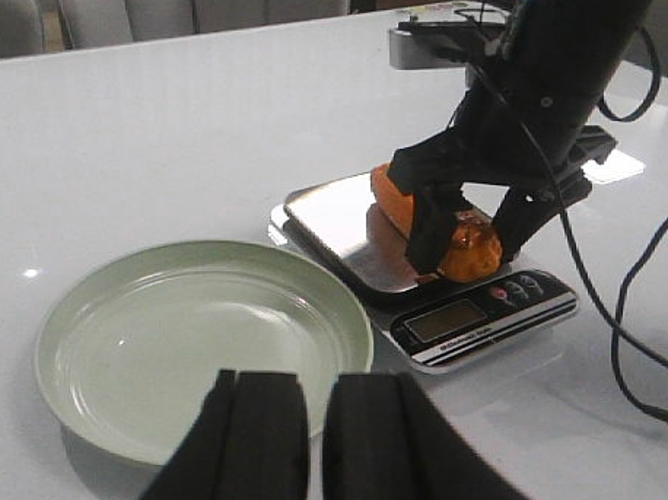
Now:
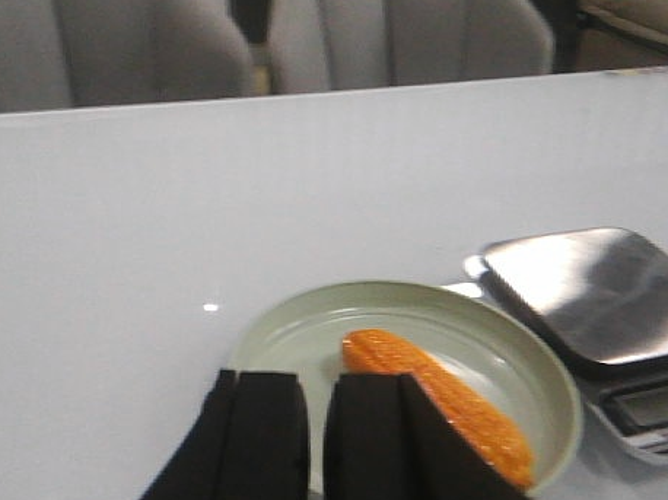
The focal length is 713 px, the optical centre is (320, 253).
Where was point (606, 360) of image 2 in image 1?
[394, 290]
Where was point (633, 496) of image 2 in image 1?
hidden
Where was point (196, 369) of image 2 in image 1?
[7, 351]
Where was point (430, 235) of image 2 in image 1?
[240, 187]
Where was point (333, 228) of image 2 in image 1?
[142, 188]
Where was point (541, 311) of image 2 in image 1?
[339, 251]
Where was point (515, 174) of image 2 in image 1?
[318, 118]
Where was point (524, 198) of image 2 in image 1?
[326, 142]
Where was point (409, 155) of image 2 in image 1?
[215, 106]
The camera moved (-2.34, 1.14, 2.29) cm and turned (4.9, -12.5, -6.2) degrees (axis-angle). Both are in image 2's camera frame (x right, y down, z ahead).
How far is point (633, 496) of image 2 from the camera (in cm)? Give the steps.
Match in image 1: hidden, so can't triangulate
Depth by eye ≈ 38.2 cm
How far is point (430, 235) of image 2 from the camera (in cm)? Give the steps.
Match in image 1: (240, 187)
Lens distortion: small
Corrected for the turn = (240, 187) rotated by (-4.9, 12.5, 6.2) degrees = (400, 248)
Parallax in x = 400 - 430 = -30 px
Pixels from centre = 400 - 320 = 80 px
Depth = (focal length · move right - pixels from centre · move ahead) / parallax = (713 · (-2.34) - 80 · 2.29) / (-30) = (-1668.42 - 183.2) / (-30) = -1851.62 / (-30) = 61.7 cm
